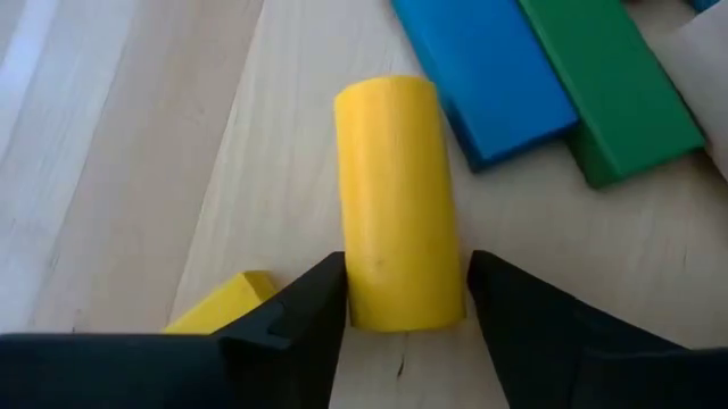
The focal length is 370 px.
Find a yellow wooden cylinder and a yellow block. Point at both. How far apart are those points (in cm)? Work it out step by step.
Yellow wooden cylinder: pixel (398, 208), depth ~ 8.3 cm
Yellow block: pixel (243, 293), depth ~ 8.9 cm
Gap across the image ~ 4.2 cm
Depth gap = 8.9 - 8.3 = 0.6 cm
Distance = sqrt(gap across the image**2 + depth gap**2) = sqrt(4.2**2 + 0.6**2) = 4.2 cm
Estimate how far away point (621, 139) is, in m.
0.09
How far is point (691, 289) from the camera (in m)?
0.10
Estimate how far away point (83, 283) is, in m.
0.12
